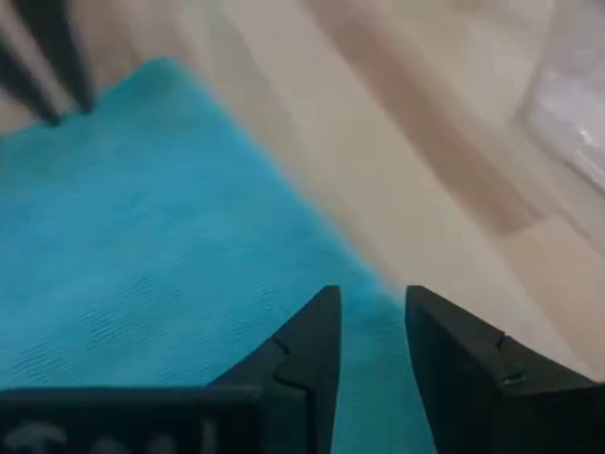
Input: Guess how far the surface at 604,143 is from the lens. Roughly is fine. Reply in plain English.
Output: In camera coordinates, the surface at 604,143 has a depth of 19 centimetres.
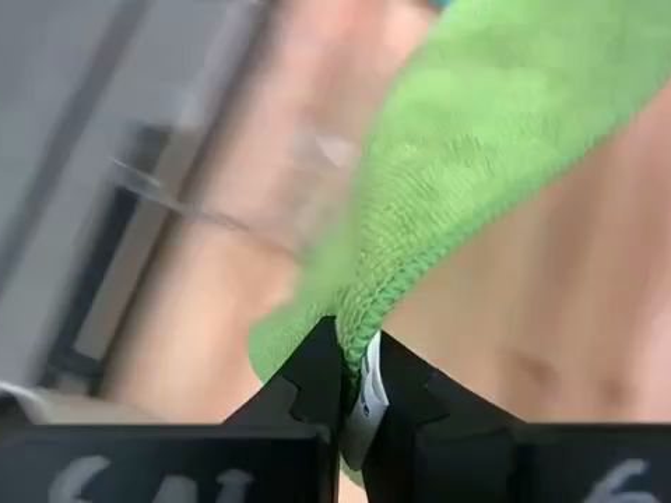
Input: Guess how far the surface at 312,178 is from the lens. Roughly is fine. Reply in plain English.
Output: In camera coordinates, the surface at 312,178 has a depth of 43 centimetres.
